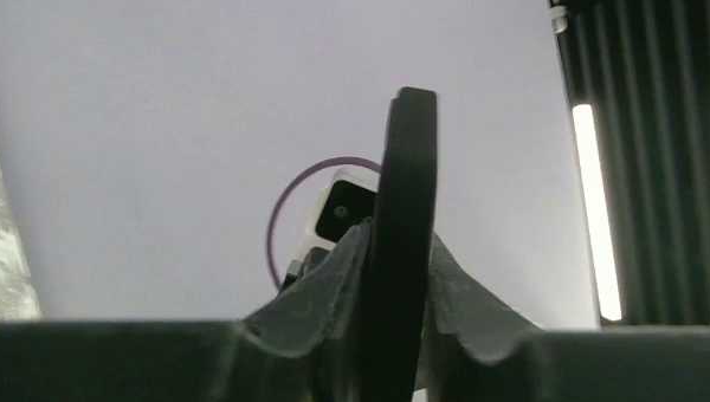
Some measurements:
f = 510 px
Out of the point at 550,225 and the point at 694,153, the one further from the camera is the point at 694,153.
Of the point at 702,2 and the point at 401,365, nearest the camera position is the point at 401,365.
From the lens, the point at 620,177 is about 2501mm away.
